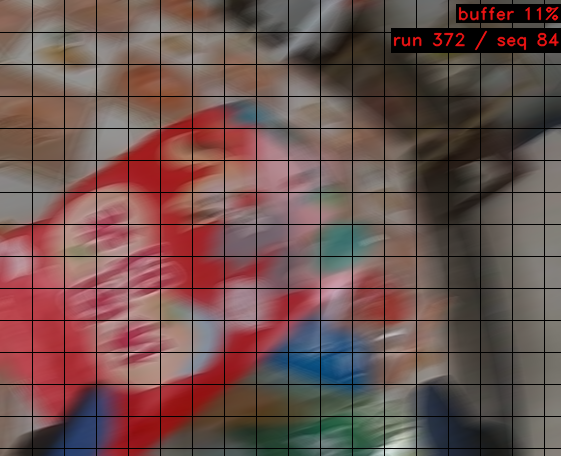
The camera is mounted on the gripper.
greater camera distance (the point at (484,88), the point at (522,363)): the point at (484,88)
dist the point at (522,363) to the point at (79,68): 1.75 meters
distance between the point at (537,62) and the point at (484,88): 0.30 meters
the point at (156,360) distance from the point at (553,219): 1.90 meters
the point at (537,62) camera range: 1.64 meters
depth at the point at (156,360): 0.20 meters
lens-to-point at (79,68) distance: 0.34 meters
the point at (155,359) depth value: 0.20 meters
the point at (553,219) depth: 1.61 meters
